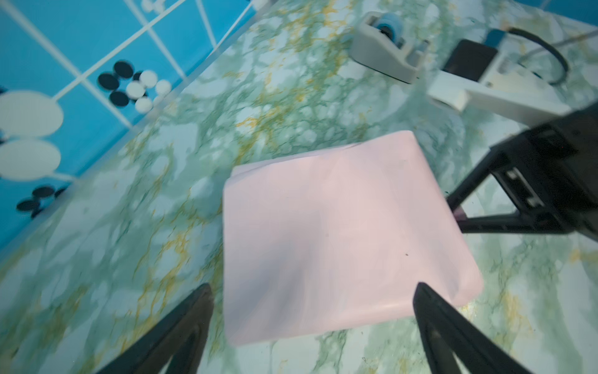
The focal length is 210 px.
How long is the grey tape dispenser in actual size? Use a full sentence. Measured along its longest side, the grey tape dispenser is about 115 mm.
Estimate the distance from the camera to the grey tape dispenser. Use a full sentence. Seen from the camera, the grey tape dispenser lies at a depth of 320 mm.
